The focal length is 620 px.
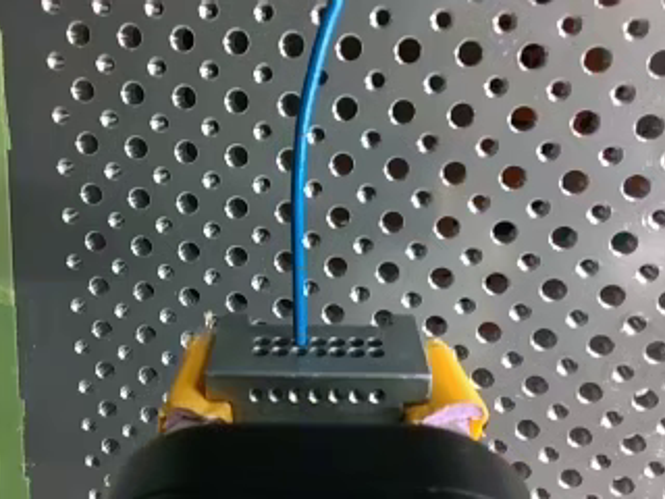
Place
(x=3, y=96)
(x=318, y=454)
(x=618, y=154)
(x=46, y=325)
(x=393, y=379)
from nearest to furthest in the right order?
(x=318, y=454)
(x=393, y=379)
(x=618, y=154)
(x=3, y=96)
(x=46, y=325)

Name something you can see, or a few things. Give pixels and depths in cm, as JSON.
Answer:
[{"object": "grey connector", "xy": [318, 350], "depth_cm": 11.8}, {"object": "table", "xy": [541, 208], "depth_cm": 22.6}]

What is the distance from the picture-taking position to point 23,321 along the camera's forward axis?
0.894 feet

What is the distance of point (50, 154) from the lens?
9.69 inches

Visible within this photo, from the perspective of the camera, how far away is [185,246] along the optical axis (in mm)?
252

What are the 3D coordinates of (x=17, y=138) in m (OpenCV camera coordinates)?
(-0.125, -0.044, 0.246)

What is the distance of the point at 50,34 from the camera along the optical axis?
23.1 centimetres

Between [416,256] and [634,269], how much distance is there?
0.076m

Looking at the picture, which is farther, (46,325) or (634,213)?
(46,325)

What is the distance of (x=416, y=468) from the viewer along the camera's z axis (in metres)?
0.078

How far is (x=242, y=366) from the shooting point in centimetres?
11.4

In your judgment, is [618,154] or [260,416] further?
[618,154]

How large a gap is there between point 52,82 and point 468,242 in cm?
16.7

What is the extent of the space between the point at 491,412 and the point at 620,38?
0.143 m

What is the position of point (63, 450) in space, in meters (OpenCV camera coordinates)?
(-0.128, 0.095, 0.292)

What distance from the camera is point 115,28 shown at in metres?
0.227

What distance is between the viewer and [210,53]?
0.736 feet

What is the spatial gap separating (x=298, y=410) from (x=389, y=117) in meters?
0.135
